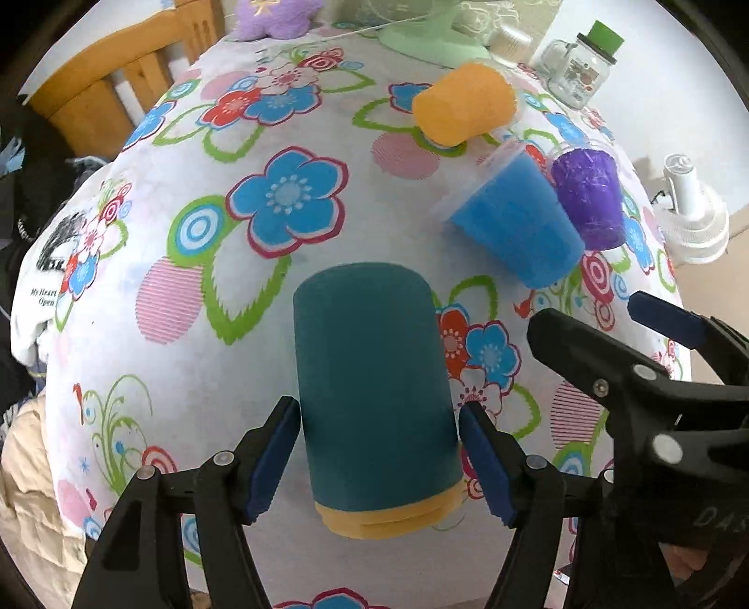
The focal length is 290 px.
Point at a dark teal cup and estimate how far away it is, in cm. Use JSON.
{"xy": [375, 389], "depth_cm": 10.0}
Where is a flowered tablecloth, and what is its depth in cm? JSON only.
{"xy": [187, 234], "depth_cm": 16.0}
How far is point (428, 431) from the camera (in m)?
0.10
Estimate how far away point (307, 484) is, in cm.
13.7
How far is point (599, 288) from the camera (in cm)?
19.6
